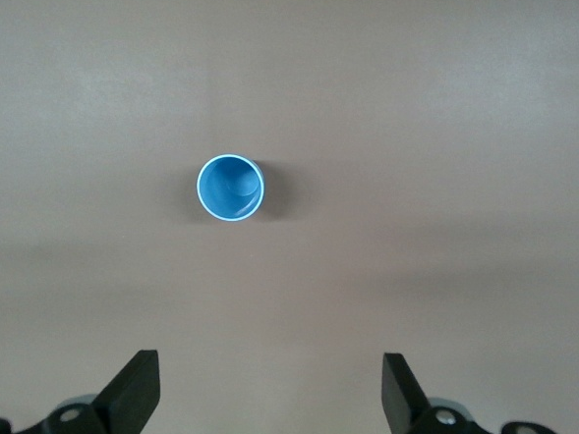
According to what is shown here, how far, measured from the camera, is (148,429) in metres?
0.626

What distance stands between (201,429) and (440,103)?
63.1cm

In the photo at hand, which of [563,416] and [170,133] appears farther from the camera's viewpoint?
[563,416]

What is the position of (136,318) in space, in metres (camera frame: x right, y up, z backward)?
(-0.237, -0.158, -0.589)

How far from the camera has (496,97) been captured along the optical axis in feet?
1.701

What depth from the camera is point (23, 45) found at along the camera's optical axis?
51.9cm

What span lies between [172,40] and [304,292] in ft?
1.308

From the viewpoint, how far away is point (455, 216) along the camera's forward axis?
1.805 ft

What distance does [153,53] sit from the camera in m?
0.517

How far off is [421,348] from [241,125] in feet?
1.434

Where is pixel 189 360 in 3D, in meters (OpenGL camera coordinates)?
(-0.159, -0.228, -0.601)

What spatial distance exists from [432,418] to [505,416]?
0.661 metres

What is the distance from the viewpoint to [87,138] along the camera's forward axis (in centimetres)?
54.0

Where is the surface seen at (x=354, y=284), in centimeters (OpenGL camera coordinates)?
(9.8, -10.2, -57.3)

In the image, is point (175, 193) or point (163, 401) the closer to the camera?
point (175, 193)

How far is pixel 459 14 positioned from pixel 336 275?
15.64 inches

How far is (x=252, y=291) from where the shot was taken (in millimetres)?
578

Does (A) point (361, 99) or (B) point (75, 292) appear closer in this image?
(A) point (361, 99)

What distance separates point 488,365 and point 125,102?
0.677 meters

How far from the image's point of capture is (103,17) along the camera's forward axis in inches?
20.09

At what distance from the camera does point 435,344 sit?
588mm
